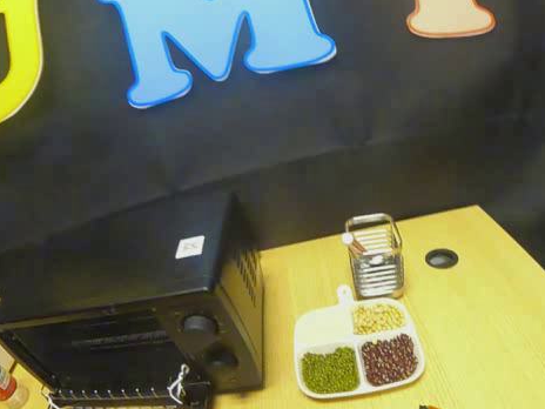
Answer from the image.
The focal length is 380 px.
**Question:** How wide must the gripper open to fit around the small tray at (323,327)? [millimeters] Leave out the unit.
**Answer:** 164

**Question:** What's the camera's distance to the small tray at (323,327)? [millimeters] Leave out the unit.
**Answer:** 512

